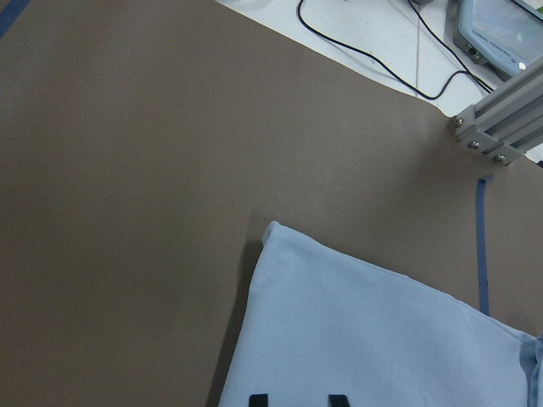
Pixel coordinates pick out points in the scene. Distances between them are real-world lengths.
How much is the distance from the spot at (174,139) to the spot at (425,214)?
Looks like 212mm.
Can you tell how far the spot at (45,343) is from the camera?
It's roughly 196mm from the lens.
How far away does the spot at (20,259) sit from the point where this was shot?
It's 206mm away.
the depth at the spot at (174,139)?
About 267mm from the camera.
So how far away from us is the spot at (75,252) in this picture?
Its depth is about 217mm.
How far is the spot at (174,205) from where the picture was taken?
About 249mm from the camera.
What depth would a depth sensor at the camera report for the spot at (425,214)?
Roughly 331mm.
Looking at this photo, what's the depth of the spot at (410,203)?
Roughly 329mm from the viewpoint.
